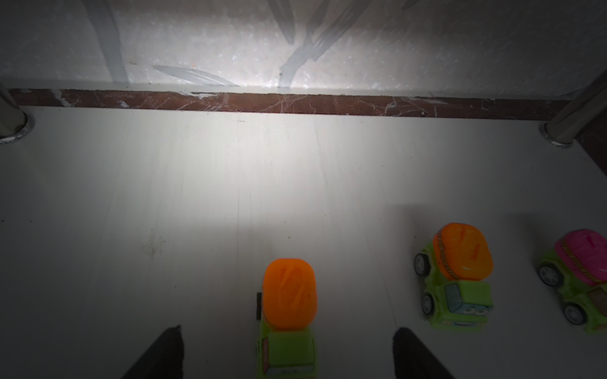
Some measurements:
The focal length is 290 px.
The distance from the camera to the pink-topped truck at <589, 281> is 18 centimetres.
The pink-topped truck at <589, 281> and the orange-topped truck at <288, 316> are 18 centimetres apart.
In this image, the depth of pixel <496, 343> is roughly 18 centimetres.
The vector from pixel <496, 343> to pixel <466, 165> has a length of 13 centimetres.
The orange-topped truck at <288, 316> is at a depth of 13 centimetres.
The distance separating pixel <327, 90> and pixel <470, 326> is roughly 31 centimetres.
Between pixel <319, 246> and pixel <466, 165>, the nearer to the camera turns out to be pixel <319, 246>.
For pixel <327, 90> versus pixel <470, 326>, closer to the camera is pixel <470, 326>.
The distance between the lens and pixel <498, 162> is 26 centimetres.
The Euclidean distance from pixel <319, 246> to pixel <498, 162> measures 18 centimetres.
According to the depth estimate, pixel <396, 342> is 9 centimetres from the camera.
